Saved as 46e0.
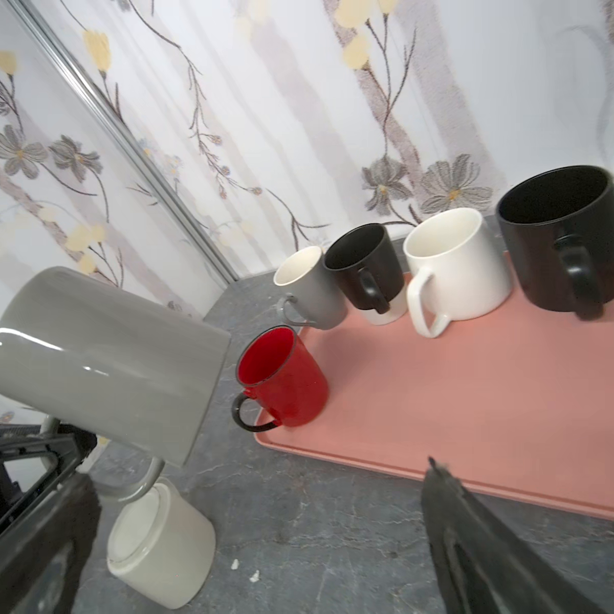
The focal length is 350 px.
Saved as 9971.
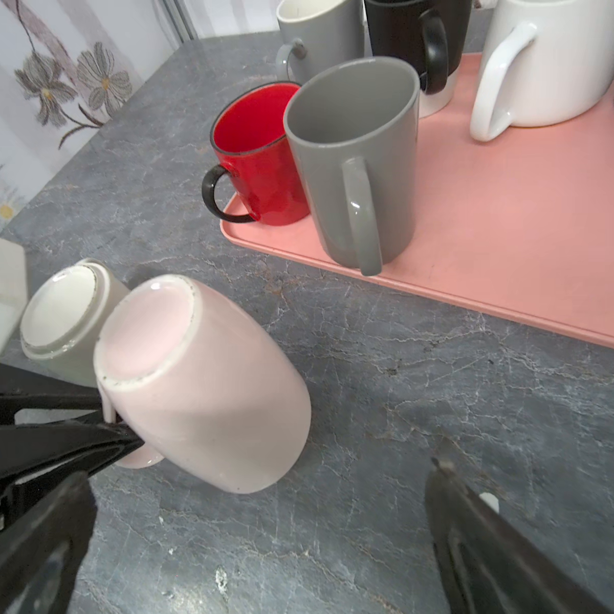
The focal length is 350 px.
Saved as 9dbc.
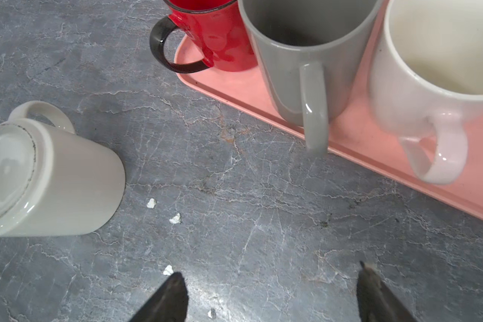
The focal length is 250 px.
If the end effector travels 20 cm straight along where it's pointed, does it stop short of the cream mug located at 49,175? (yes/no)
no

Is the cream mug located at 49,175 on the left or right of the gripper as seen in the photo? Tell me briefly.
Left, no doubt.

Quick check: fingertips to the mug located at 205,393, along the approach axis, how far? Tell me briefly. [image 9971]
Something like 4.5 cm.

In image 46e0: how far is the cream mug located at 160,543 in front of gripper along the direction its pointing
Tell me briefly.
13.5 cm.

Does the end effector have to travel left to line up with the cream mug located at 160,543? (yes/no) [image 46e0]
yes

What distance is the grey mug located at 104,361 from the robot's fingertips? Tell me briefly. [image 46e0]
Around 11.9 cm to the grey mug located at 104,361.

